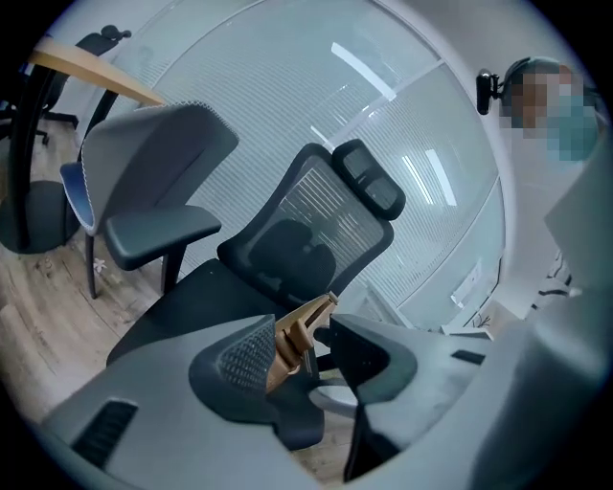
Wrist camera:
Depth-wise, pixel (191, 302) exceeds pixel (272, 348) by 0.180 meters.
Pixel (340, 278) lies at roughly 0.564 meters from the camera.
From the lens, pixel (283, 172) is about 0.597 meters away.
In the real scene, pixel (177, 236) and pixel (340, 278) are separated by 0.531 meters, point to point.
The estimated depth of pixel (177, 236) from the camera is 0.175 meters.
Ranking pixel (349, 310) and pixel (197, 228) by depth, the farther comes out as pixel (349, 310).
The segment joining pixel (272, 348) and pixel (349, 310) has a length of 0.848 meters.
